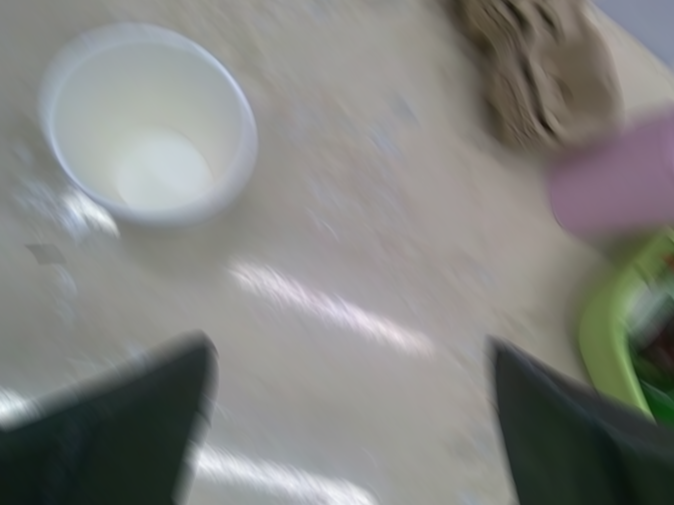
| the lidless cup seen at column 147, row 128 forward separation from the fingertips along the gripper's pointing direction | 19 centimetres. |
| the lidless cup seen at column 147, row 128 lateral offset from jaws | Left 14 centimetres. |
